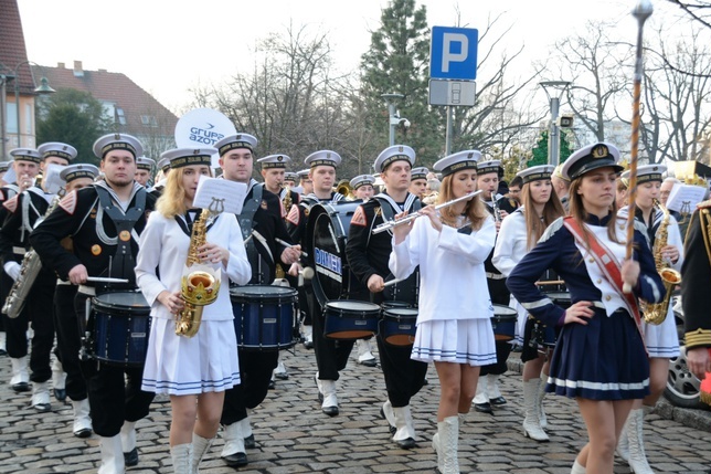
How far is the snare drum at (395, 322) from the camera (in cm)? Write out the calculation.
Opposite edges: (397, 303), (397, 346)
Physical span: about 30.4 cm
Span in pixels = 346 - 303 = 43 px
Focal length: about 940 px
Distance from the camera = focal length * physical span / span in pixels = 940 * 30.4 / 43 = 664.6 cm
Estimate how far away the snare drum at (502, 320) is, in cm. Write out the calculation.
Opposite edges: (504, 306), (504, 341)
Physical span: about 26.2 cm
Span in pixels = 341 - 306 = 35 px
Distance from the camera = focal length * physical span / span in pixels = 940 * 26.2 / 35 = 703.7 cm
